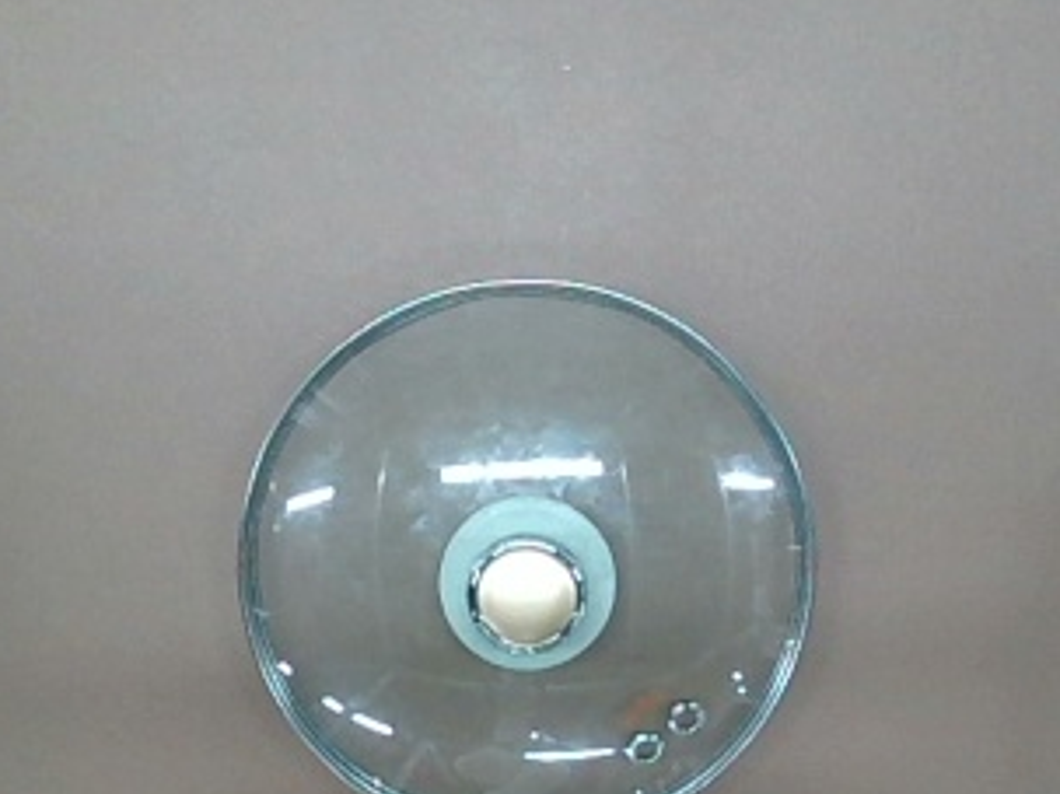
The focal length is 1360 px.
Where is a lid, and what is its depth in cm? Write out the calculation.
Location: (526, 522)
Opposite edges: (243, 563), (809, 563)
Size in the image = 809 - 243 = 566 px
Real size ≈ 23.7 cm
Distance = focal length · real size / size in the image = 1360 · 23.7 / 566 = 56.9 cm
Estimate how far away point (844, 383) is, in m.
0.56
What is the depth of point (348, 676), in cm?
57.6
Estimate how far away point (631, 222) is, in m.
0.55
